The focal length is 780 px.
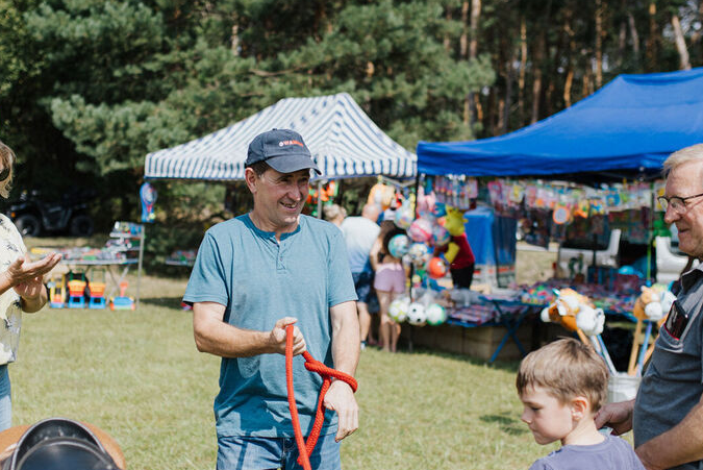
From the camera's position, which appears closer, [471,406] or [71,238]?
[471,406]

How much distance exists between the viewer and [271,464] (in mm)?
2267

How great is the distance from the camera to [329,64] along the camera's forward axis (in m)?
16.5

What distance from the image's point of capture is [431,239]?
8.57 meters

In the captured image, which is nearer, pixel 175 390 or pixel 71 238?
pixel 175 390

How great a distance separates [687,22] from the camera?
28194 millimetres

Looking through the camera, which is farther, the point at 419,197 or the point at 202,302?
the point at 419,197

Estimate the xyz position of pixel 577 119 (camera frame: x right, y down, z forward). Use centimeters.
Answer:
(231, -119, 829)

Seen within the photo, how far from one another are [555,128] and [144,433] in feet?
17.0

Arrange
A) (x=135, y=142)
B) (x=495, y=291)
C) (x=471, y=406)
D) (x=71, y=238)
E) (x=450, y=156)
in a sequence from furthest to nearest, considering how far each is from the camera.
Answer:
(x=71, y=238), (x=135, y=142), (x=495, y=291), (x=450, y=156), (x=471, y=406)

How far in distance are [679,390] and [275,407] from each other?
1053 millimetres

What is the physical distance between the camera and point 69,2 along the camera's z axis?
16.9 metres

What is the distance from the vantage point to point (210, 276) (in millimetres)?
2231

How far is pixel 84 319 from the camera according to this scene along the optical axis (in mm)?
9894

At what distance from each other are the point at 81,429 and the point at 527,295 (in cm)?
681

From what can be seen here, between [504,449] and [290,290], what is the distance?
11.3ft

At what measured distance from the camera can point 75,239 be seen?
20.8 metres

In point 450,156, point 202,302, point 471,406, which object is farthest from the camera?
point 450,156

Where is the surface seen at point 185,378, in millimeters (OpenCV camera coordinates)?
(-1480, 1286, 6868)

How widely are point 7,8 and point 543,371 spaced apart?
22.1 metres

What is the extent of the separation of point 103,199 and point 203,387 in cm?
1843

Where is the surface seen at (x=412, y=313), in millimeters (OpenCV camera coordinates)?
(615, 793, 7978)

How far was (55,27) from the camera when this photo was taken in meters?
16.5
